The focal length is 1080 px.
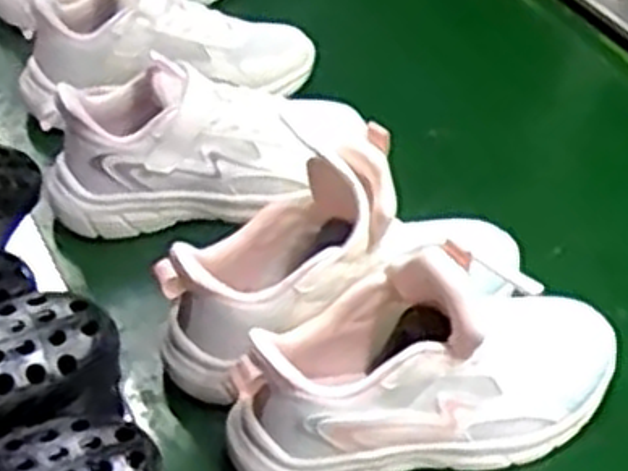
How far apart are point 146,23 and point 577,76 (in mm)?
422

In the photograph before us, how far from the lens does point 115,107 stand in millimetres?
790

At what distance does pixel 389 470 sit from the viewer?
0.64 meters

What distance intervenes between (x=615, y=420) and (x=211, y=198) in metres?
0.33

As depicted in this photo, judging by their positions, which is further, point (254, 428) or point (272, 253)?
point (272, 253)

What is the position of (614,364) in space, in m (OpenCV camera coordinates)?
(0.189, 0.082, 0.684)

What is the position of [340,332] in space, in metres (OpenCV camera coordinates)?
(0.016, 0.059, 0.649)

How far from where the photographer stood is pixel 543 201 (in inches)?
34.98

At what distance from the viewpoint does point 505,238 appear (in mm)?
747

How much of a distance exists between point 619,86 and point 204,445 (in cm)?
55.1

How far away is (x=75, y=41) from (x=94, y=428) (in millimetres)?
452

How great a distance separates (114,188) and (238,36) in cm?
19.4

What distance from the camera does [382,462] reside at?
24.84 inches

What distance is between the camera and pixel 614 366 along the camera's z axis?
68.2 centimetres

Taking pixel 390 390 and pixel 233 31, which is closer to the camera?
pixel 390 390

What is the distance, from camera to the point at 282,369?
0.59m

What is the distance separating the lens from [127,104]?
78.5 cm

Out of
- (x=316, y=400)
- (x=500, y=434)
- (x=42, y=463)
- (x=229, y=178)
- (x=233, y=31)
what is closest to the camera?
(x=42, y=463)

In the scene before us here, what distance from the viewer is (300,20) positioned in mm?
1040

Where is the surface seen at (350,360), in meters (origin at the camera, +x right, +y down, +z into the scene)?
(0.022, 0.077, 0.665)

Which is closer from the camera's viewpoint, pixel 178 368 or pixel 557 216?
pixel 178 368

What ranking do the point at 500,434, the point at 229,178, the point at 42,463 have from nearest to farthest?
1. the point at 42,463
2. the point at 500,434
3. the point at 229,178

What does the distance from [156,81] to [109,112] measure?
0.161ft
